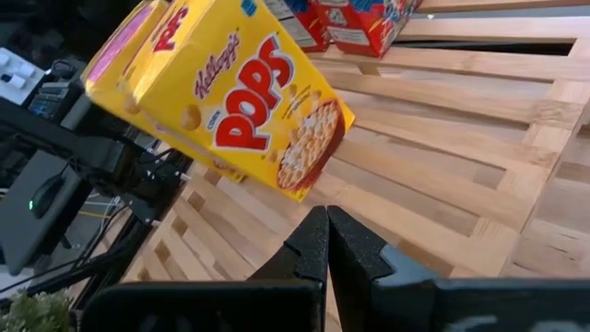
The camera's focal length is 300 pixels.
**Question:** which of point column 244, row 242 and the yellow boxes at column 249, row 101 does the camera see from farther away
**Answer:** Point column 244, row 242.

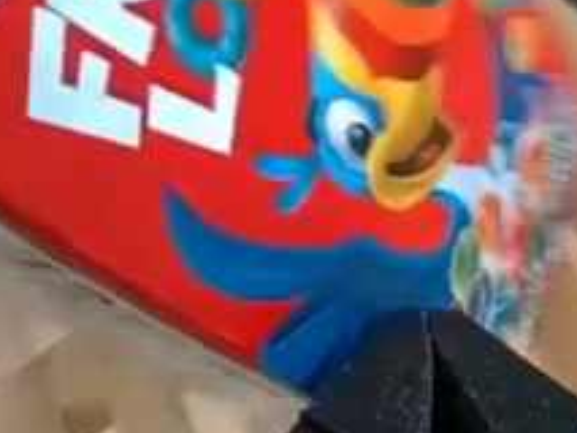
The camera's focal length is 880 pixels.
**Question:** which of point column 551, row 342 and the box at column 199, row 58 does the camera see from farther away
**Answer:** Point column 551, row 342.

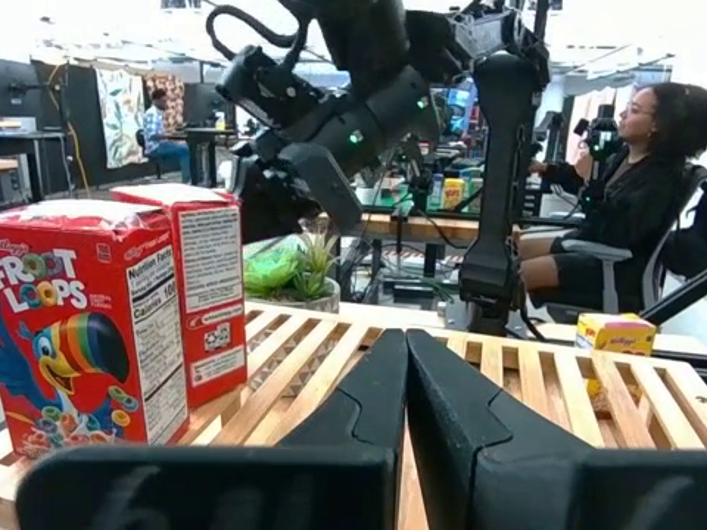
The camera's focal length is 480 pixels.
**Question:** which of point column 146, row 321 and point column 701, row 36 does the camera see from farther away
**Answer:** Point column 701, row 36.

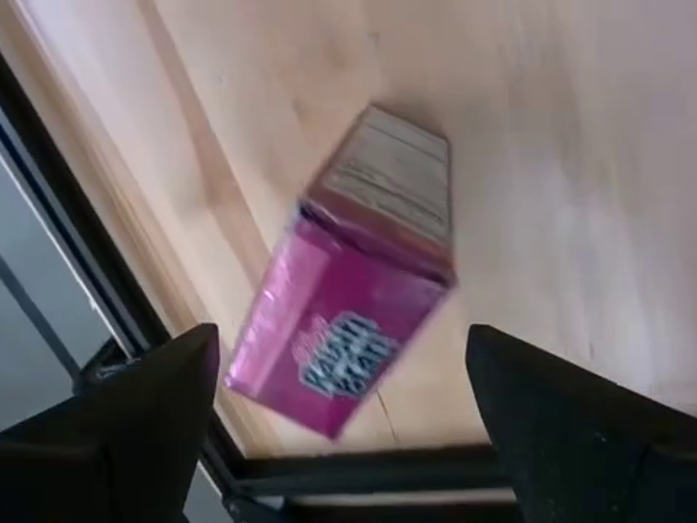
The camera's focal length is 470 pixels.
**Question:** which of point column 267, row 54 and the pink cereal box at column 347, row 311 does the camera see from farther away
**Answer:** Point column 267, row 54.

